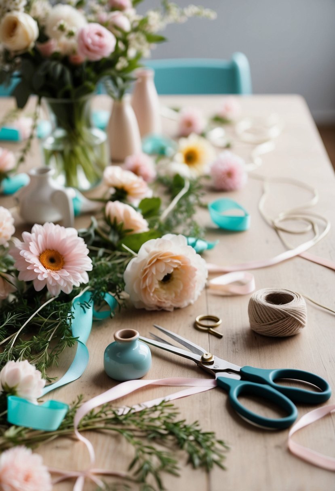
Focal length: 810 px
Measure how far the scissors at (250, 381) and the cream ceramic bottle vase at (146, 103) are from each other. Round it. Tell me briefly.

roughly 0.8 m

Quick one: depth of the cream ceramic bottle vase at (146, 103)? Round it. Tell me briefly.

It's 1.6 m away.

will need to grip the glass vase at (75, 143), how wide is it
Round it. Tell me briefly.

Something like 0.1 m.

I need to know which is larger in reality, the glass vase at (75, 143) or the cream ceramic bottle vase at (146, 103). Tell me briefly.

The glass vase is bigger in reality.

distance camera the scissors
Round it. Tell me briefly.

Roughly 0.9 m.

